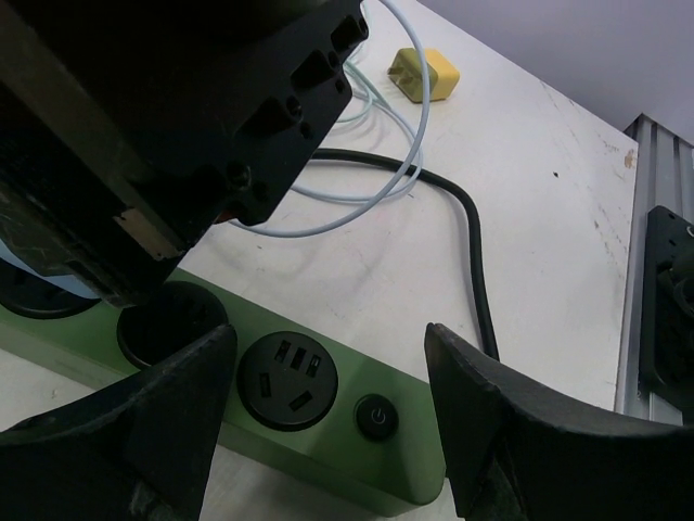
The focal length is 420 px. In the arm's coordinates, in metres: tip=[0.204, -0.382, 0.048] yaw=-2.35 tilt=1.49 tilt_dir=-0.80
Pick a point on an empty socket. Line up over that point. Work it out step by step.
Empty socket: at (287, 393)
Where the gripper would land: (319, 352)
Gap right in the picture ≈ -0.010 m
Gap up in the picture ≈ -0.017 m
Picture right, in the arm's axes = (cos(yaw), sin(yaw)) = (cos(-2.35), sin(-2.35)) = (-0.703, -0.711)
Picture up, in the arm's axes = (-sin(yaw), cos(yaw)) = (0.711, -0.703)
Move = gap right × picture right + gap up × picture up = -0.010 × (-0.703, -0.711) + (-0.017) × (0.711, -0.703) = (-0.005, 0.019) m
New position = tip + move = (0.204, -0.382) + (-0.005, 0.019) = (0.199, -0.363) m
Length of the move = √((-0.005)² + 0.019²) = 0.01965 m
Lined up before moving (within 0.02 m)? 0.01965 < 0.02, so yes
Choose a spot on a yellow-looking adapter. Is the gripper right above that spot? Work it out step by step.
Yellow-looking adapter: at (441, 77)
Where the gripper would land: (319, 352)
Gap right in the picture ≈ 0.091 m
Gap up in the picture ≈ 0.258 m
Picture right, in the arm's axes = (cos(yaw), sin(yaw)) = (cos(-2.35), sin(-2.35)) = (-0.703, -0.711)
Picture up, in the arm's axes = (-sin(yaw), cos(yaw)) = (0.711, -0.703)
Move = gap right × picture right + gap up × picture up = 0.091 × (-0.703, -0.711) + 0.258 × (0.711, -0.703) = (0.119, -0.246) m
New position = tip + move = (0.204, -0.382) + (0.119, -0.246) = (0.323, -0.628) m
Length of the move = √(0.119² + (-0.246)²) = 0.273 m
Lined up (within 0.02 m)? 0.273 ≥ 0.02, so no
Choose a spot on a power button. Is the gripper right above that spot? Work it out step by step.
Power button: at (376, 417)
Where the gripper would land: (319, 352)
Gap right in the picture ≈ 0.024 m
Gap up in the picture ≈ -0.021 m
Picture right, in the arm's axes = (cos(yaw), sin(yaw)) = (cos(-2.35), sin(-2.35)) = (-0.703, -0.711)
Picture up, in the arm's axes = (-sin(yaw), cos(yaw)) = (0.711, -0.703)
Move = gap right × picture right + gap up × picture up = 0.024 × (-0.703, -0.711) + (-0.021) × (0.711, -0.703) = (-0.032, -0.002) m
New position = tip + move = (0.204, -0.382) + (-0.032, -0.002) = (0.172, -0.384) m
Length of the move = √((-0.032)² + (-0.002)²) = 0.032 m
Lined up (within 0.02 m)? 0.032 ≥ 0.02, so no
